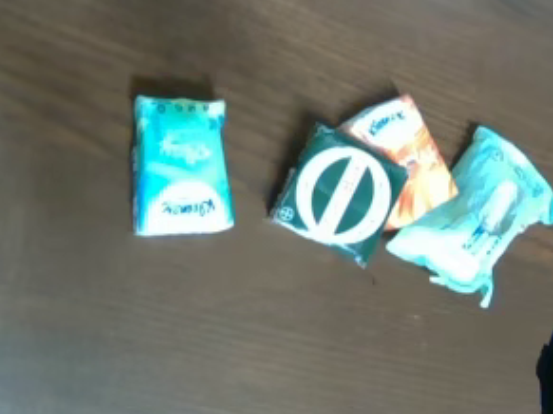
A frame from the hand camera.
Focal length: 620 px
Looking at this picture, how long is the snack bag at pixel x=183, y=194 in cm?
In the real world, the longest dimension of the snack bag at pixel x=183, y=194 is about 7.2 cm.
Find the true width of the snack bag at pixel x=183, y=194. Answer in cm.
The snack bag at pixel x=183, y=194 has a width of 4.9 cm.
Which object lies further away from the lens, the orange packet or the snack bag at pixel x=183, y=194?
Comparing how far the orange packet and the snack bag at pixel x=183, y=194 are from the camera, the farther is the orange packet.
